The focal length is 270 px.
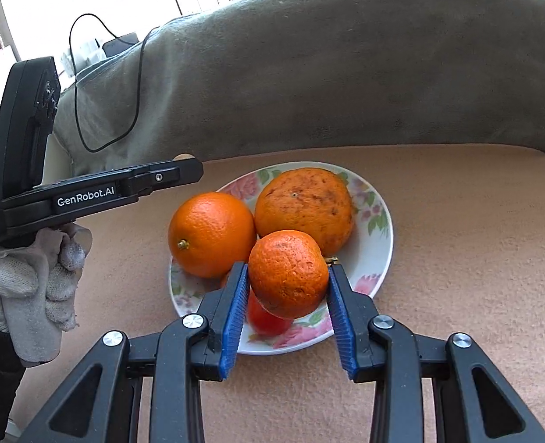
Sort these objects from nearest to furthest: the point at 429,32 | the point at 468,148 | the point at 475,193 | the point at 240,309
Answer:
the point at 240,309 → the point at 429,32 → the point at 475,193 → the point at 468,148

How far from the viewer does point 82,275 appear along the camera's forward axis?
296mm

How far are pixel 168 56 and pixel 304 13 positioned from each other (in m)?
0.15

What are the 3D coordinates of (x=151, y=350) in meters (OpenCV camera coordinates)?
(-0.037, 0.040, 0.070)

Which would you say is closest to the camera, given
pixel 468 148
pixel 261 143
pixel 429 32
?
pixel 429 32

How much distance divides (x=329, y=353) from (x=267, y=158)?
0.22 m

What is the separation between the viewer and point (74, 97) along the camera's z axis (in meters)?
0.30

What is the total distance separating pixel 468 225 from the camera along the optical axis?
18.1 cm

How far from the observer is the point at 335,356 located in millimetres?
158

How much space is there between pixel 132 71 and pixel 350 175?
0.933 feet

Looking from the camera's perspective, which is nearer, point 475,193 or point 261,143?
point 475,193

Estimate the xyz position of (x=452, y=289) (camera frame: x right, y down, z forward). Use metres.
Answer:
(0.127, 0.051, 0.157)

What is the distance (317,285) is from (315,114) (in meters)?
0.20

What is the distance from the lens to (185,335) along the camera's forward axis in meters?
0.07

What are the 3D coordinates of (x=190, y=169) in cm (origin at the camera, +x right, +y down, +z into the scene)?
(-6.1, -3.8, 19.1)

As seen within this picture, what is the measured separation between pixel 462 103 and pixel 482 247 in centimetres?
13.9

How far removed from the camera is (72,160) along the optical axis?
0.46 m

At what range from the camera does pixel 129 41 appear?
321mm

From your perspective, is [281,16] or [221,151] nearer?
[281,16]

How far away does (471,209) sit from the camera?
0.19 metres

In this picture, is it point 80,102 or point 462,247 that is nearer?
point 462,247

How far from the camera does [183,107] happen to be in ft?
0.88

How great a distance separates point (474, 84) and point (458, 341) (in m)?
0.23
